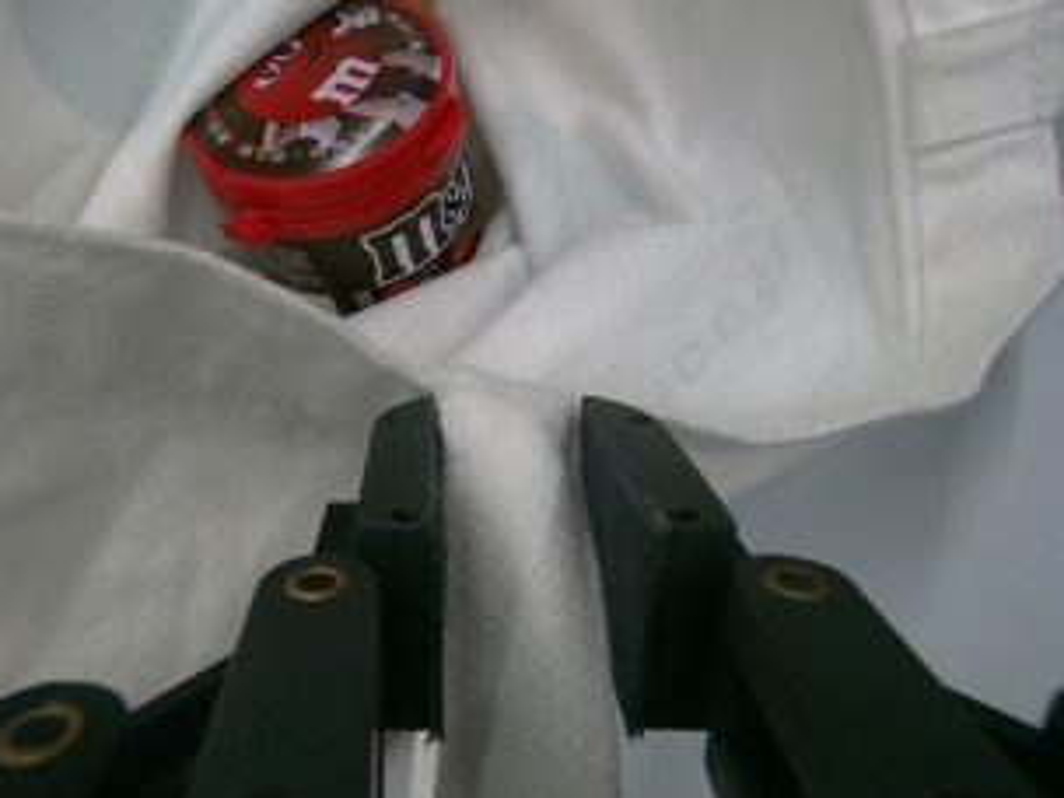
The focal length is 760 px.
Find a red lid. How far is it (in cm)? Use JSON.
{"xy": [330, 145], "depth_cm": 16.2}
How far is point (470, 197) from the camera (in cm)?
19.8
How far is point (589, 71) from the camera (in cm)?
20.4
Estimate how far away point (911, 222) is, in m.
0.158
